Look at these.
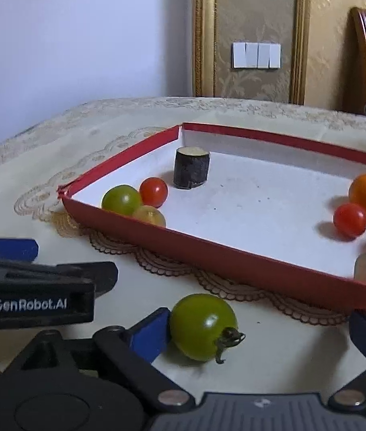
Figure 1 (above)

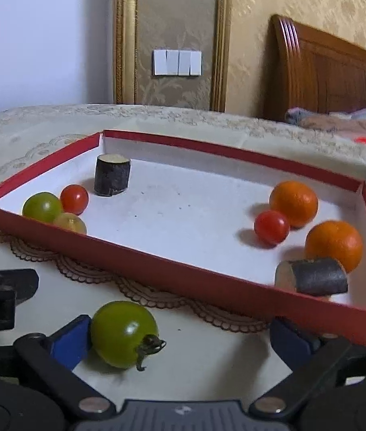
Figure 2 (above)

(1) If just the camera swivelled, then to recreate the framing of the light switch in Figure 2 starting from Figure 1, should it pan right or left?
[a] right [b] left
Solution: [a] right
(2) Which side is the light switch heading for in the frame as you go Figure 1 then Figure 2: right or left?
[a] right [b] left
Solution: [b] left
